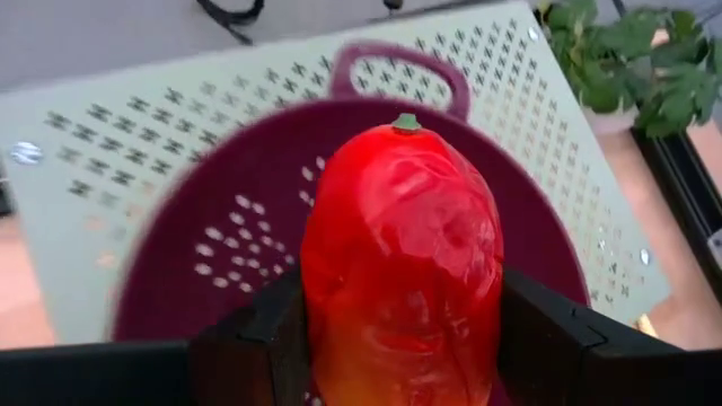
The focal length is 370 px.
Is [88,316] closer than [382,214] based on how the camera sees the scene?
No

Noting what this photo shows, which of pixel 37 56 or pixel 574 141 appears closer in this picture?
pixel 574 141

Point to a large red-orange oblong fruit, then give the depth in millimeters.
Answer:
(402, 259), 74 millimeters

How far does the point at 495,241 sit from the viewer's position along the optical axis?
0.08 metres

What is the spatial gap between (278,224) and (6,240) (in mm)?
256

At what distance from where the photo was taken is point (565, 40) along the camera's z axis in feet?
1.36

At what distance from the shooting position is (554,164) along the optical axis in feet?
0.77

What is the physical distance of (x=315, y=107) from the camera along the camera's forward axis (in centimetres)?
11.9

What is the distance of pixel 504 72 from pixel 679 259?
0.42m

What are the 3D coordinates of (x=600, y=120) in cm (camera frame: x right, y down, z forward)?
(28.3, -10.3, 43.3)

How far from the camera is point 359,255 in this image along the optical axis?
76 mm

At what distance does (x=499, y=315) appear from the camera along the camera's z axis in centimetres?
8.6

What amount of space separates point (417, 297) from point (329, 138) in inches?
2.84

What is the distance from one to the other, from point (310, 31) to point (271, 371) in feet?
4.80

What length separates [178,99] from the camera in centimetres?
17.1

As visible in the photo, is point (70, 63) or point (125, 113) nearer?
point (125, 113)

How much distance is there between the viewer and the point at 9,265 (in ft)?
0.84

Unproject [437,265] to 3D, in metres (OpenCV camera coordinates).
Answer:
(0.015, 0.012, 0.074)
